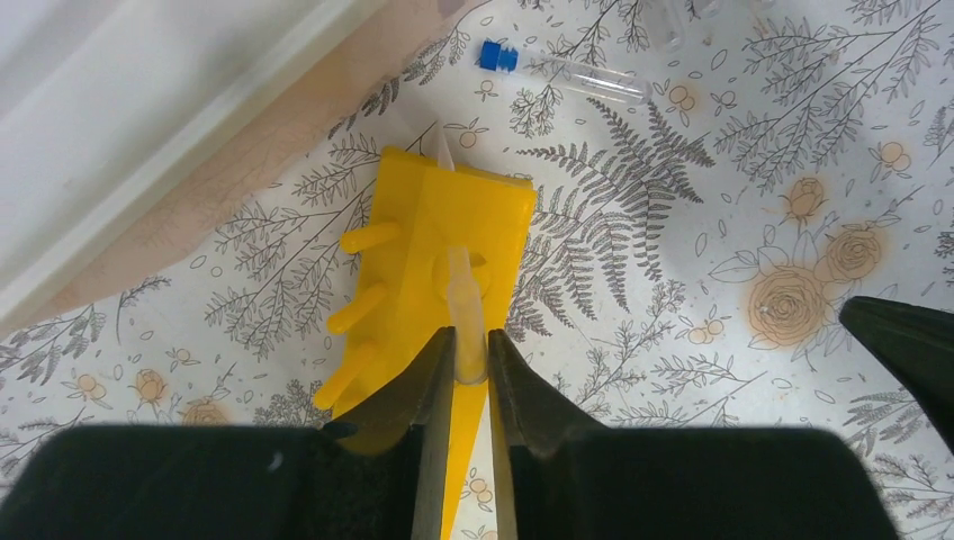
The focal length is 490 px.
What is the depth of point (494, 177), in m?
0.246
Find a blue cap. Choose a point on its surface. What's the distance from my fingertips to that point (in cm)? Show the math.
Where the fingertips would meet: pixel (472, 336), depth ≈ 14.9 cm
Blue cap: pixel (498, 59), depth ≈ 23.1 cm
Forward = object depth − fingertip depth = 23.1 − 14.9 = 8.2 cm
Right of the fingertips ≈ 1.1 cm
Down from the fingertips ≈ -12.2 cm
Straight-line distance = √(forward² + right² + down²) = √(8.2² + 1.1² + (-12.2)²) = 14.7 cm
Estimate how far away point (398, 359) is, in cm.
18.0
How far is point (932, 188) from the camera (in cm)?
24.0
